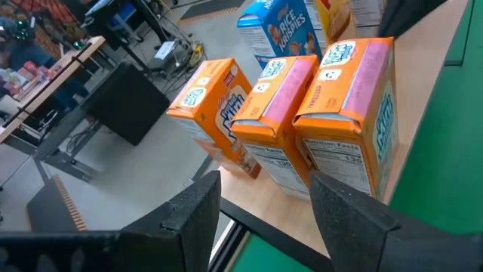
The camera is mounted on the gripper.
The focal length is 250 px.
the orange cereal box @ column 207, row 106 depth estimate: 215 millimeters
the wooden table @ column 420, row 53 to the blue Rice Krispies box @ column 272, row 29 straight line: 175 millimeters
